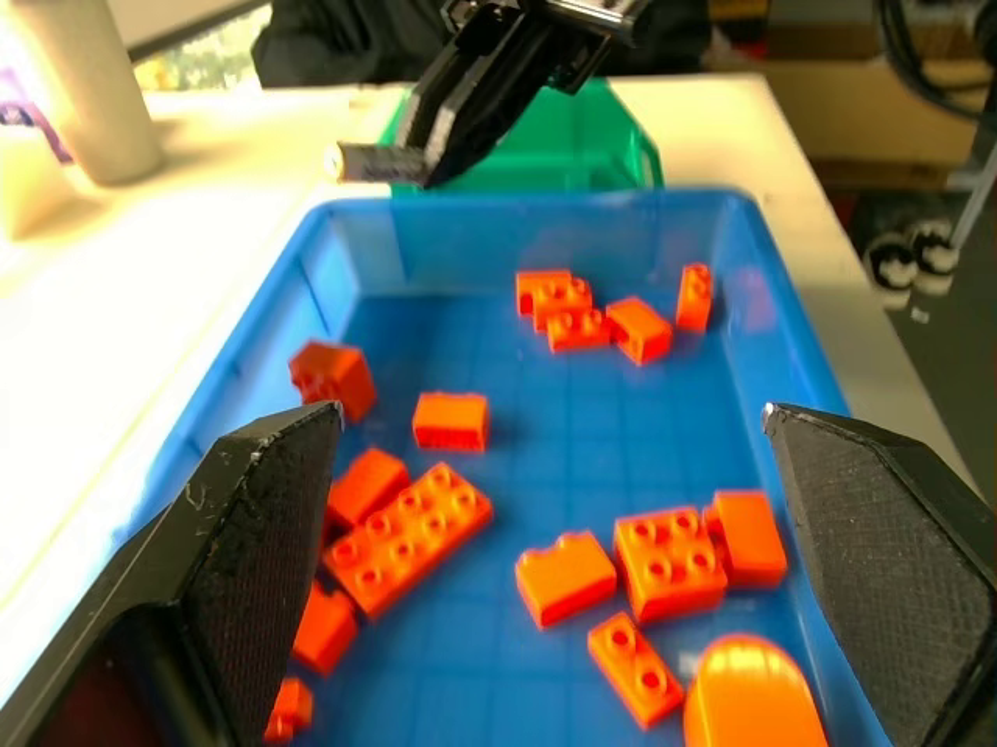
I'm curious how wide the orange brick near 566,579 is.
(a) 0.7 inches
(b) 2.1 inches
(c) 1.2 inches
c
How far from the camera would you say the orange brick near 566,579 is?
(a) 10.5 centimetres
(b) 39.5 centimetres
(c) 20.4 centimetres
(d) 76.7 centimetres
c
